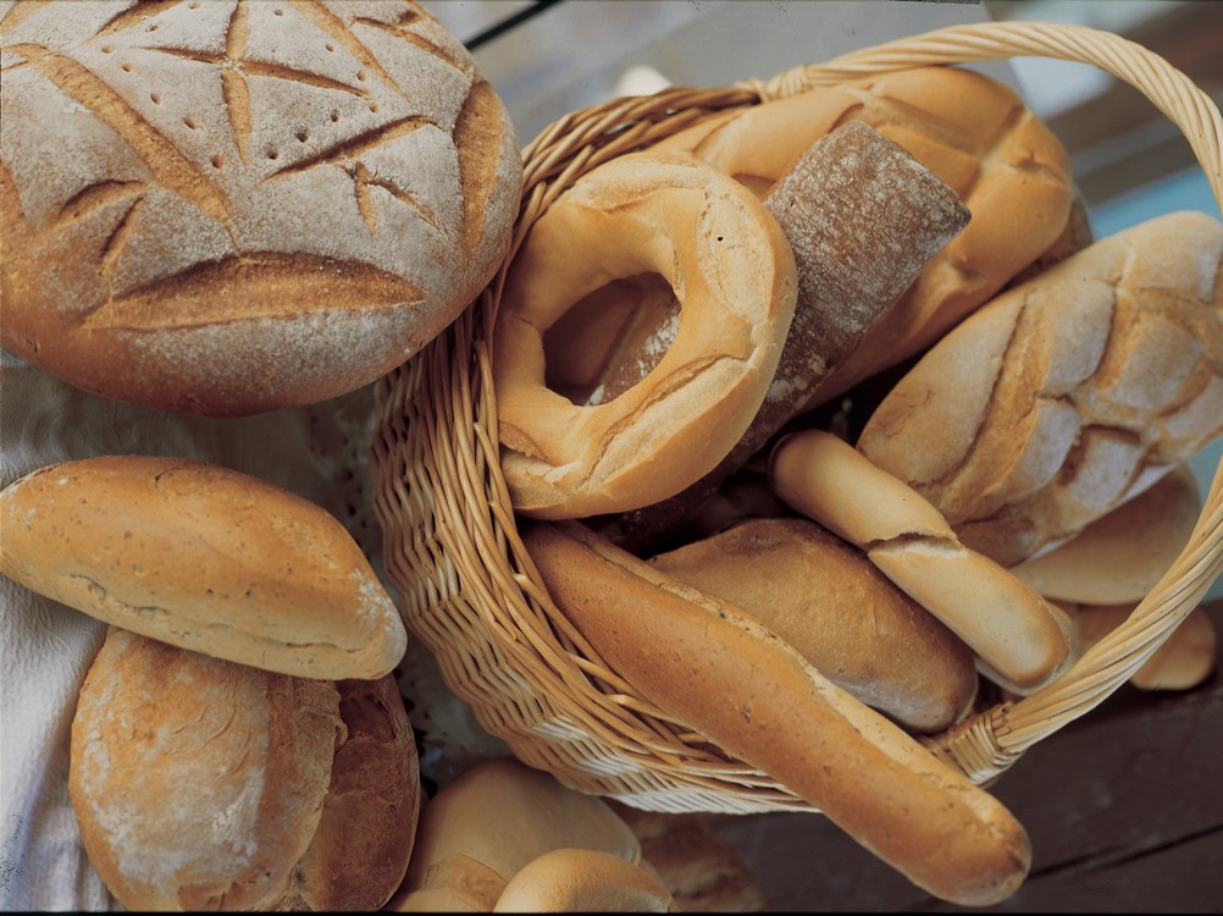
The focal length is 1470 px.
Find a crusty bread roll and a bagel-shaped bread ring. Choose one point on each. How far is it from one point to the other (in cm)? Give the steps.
Crusty bread roll: at (784, 717), depth ≈ 62.0 cm
Bagel-shaped bread ring: at (693, 365), depth ≈ 64.5 cm
Offset in the image plane ≈ 15.4 cm
Depth offset = 64.5 − 62.0 = 2.5 cm
Straight-line distance = √(offset in the image plane² + depth offset²) = √(15.4² + 2.5²) = 15.6 cm
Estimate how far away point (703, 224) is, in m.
0.67
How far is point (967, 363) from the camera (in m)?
0.73
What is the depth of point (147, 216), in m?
0.61
